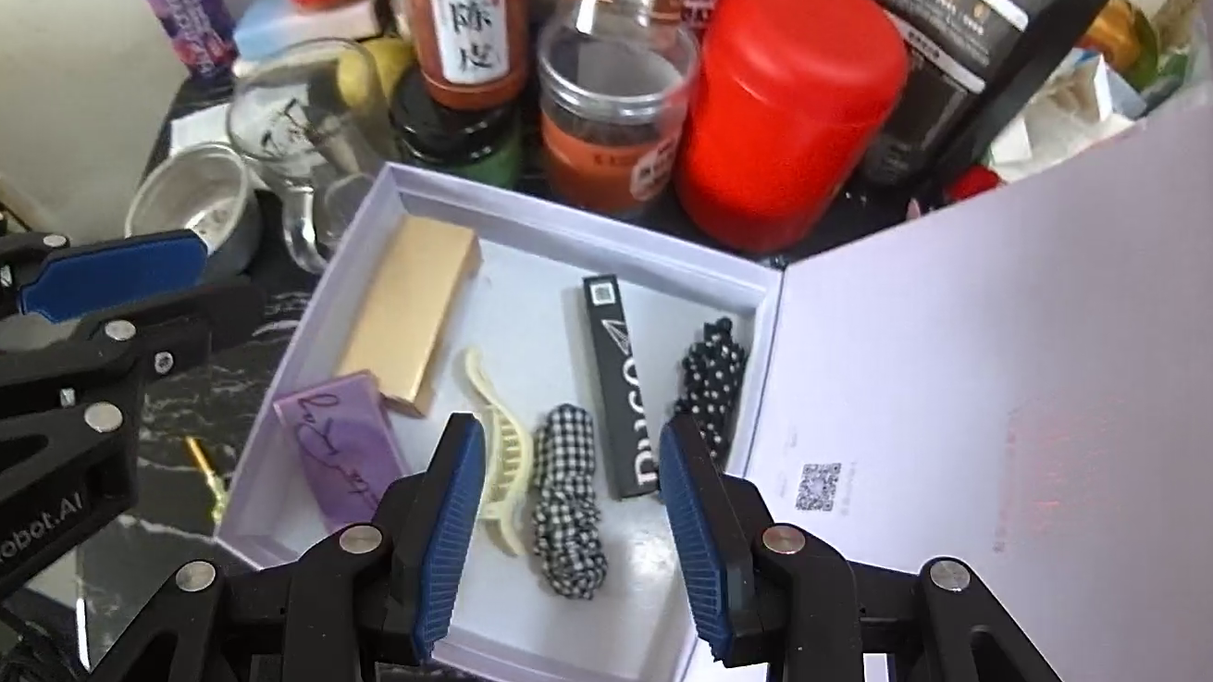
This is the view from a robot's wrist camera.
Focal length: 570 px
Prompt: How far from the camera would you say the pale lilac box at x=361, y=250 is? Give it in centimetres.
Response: 29.8 cm

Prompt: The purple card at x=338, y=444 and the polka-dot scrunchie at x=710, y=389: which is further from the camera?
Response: The polka-dot scrunchie

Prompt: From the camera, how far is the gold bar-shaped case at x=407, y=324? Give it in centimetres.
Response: 27.8 cm

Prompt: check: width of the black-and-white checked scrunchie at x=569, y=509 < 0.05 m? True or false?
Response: True

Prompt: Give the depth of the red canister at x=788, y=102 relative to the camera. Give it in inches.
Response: 9.1 in

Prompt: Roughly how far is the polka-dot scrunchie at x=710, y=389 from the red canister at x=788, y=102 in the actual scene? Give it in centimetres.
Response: 14.6 cm

